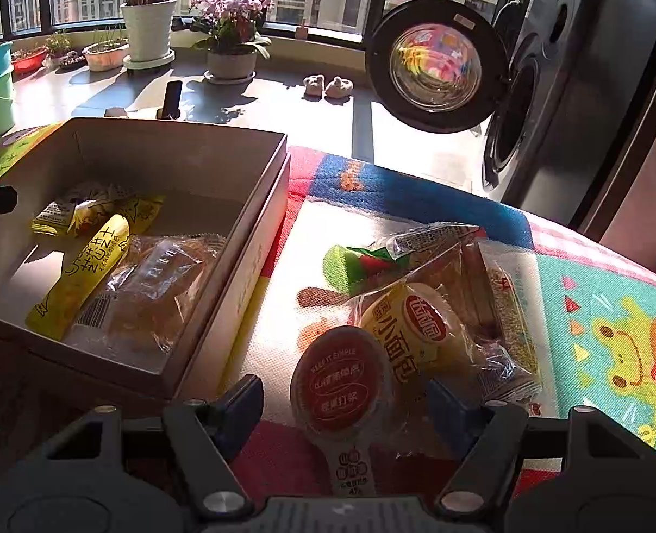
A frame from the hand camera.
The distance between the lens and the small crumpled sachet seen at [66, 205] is 27.0 centimetres.
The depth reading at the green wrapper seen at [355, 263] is 27.2 centimetres.
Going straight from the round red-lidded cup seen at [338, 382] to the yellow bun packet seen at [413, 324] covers 4.6 centimetres.
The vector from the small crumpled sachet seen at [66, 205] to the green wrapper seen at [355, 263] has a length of 23.1 centimetres.
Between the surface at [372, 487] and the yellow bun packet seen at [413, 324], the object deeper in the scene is the yellow bun packet seen at [413, 324].
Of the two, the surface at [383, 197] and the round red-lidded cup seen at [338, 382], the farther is the surface at [383, 197].
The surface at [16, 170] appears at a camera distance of 23.1 centimetres.
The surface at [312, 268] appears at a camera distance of 28.0 centimetres.
